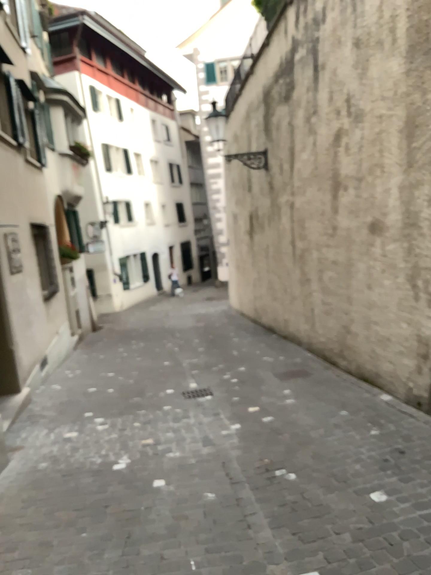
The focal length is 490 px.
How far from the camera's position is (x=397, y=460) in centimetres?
335

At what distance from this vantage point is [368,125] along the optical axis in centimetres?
453

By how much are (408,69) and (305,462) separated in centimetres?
322

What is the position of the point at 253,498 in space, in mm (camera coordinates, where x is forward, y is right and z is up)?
(3113, 238, -1360)

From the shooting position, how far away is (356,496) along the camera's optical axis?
116 inches

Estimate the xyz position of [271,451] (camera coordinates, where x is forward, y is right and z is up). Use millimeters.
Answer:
(3848, 437, -1308)

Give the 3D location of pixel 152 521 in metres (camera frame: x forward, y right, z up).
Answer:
(2.96, -0.39, -1.43)

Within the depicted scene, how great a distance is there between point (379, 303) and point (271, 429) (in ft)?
5.16

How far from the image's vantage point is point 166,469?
373 centimetres

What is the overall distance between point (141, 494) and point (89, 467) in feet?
2.48

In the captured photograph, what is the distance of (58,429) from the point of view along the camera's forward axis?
4961 millimetres

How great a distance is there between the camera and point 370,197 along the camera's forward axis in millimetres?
4605

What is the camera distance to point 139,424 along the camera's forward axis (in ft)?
16.2

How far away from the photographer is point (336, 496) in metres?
2.99

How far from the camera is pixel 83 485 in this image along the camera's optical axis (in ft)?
11.7

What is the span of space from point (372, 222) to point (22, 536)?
3.78 m
